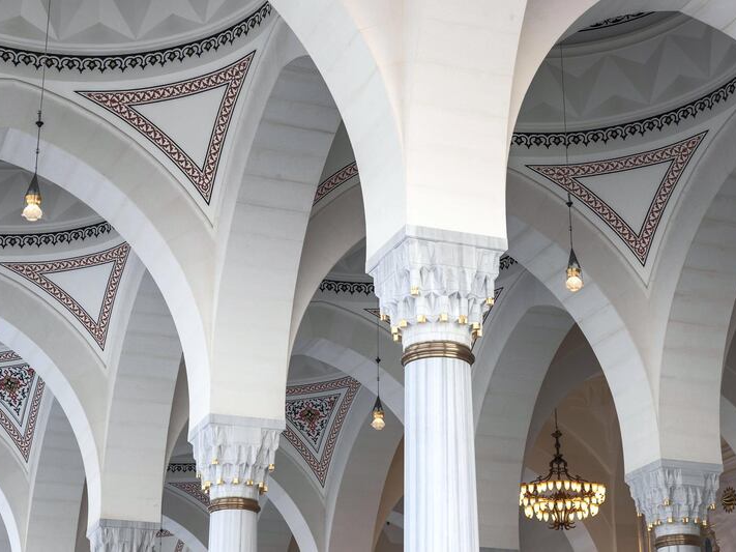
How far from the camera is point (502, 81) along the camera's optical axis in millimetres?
6371

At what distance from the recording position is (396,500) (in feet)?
53.9

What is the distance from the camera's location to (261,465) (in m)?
9.12

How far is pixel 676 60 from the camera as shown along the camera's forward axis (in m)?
9.84

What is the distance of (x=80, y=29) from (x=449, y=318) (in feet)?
16.0

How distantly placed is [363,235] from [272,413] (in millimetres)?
1889

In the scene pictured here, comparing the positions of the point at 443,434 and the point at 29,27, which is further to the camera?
the point at 29,27

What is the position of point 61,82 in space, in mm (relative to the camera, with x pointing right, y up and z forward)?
(-2416, 1526, 9618)

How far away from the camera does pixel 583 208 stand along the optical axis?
10.2 meters

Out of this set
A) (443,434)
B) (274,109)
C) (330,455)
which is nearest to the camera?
(443,434)

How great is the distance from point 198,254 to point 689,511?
14.2 ft

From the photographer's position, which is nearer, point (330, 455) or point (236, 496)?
point (236, 496)

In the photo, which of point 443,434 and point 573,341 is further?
point 573,341

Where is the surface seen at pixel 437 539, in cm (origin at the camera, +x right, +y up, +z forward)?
(32, -120, 559)

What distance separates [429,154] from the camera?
621 cm

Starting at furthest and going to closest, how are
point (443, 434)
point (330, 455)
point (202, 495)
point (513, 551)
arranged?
point (202, 495) > point (330, 455) > point (513, 551) > point (443, 434)

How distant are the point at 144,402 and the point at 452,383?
21.3 feet

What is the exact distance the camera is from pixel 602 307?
10077 mm

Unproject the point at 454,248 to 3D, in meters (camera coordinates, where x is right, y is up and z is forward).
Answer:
(0.44, 0.14, 6.18)

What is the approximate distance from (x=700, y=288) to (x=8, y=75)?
574 centimetres

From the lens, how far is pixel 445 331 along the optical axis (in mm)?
6070

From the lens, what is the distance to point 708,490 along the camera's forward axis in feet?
31.4

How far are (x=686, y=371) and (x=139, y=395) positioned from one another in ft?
17.1
